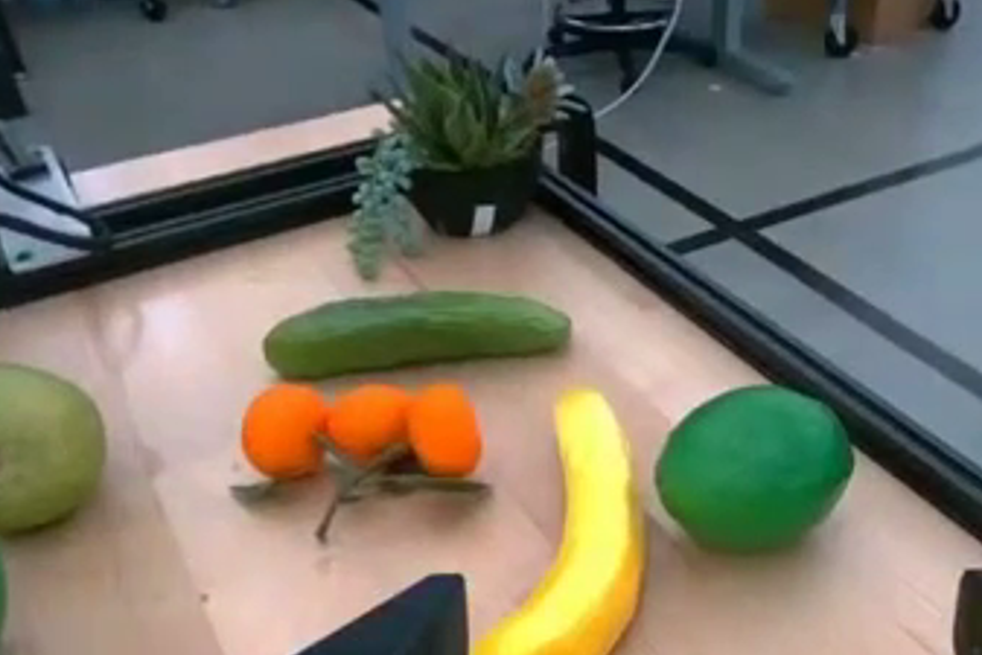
Query: Is the green fruit near [753, 470] narrow enough for a 10 centimeters grip? (yes/no)
Result: yes
Query: Which direction, right or left, would a robot push the green fruit near [753, 470] to get it to the cucumber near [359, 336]?
Result: left
Query: In the image, to move the green fruit near [753, 470] to the cucumber, is the direction down or up?
Result: up
